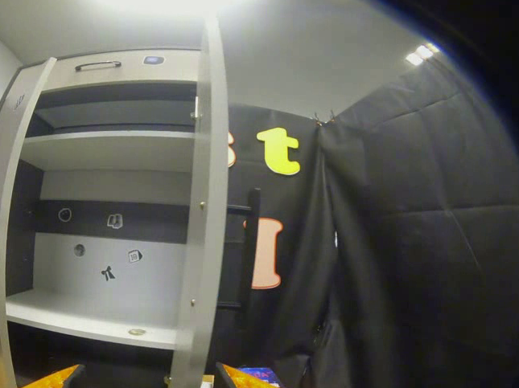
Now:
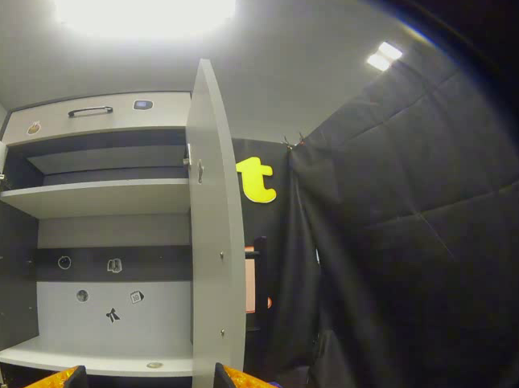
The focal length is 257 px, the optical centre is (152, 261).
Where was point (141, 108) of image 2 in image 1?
[151, 63]
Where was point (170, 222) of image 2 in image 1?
[173, 180]
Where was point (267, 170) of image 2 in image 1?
[292, 143]
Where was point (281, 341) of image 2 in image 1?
[282, 324]
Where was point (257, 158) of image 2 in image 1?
[283, 129]
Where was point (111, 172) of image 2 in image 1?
[123, 127]
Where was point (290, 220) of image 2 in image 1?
[312, 197]
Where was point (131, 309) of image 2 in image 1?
[127, 269]
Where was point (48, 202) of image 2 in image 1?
[54, 152]
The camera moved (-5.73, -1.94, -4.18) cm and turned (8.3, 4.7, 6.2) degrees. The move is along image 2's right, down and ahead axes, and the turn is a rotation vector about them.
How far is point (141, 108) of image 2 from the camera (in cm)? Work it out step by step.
Same point in image 1: (151, 63)
Lens distortion: too large to triangulate
Depth by eye ≈ 50.3 cm
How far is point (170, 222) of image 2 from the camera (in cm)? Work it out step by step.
Same point in image 1: (173, 180)
Lens distortion: too large to triangulate
Depth by eye ≈ 73.0 cm
